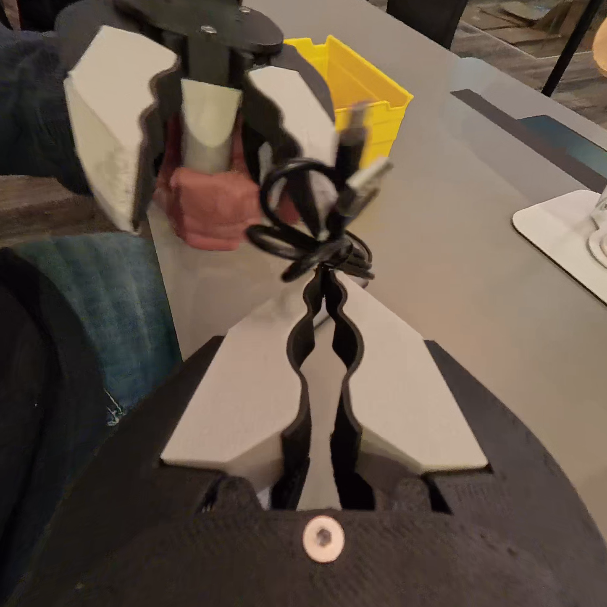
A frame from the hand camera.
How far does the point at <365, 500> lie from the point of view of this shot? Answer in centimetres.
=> 23.2 centimetres
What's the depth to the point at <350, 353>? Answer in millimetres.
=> 100 millimetres
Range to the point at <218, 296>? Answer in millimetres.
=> 339 millimetres
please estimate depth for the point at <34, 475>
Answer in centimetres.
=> 22.8 centimetres
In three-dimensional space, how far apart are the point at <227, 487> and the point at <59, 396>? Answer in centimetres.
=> 26.9 centimetres
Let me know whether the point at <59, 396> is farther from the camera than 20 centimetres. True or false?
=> True
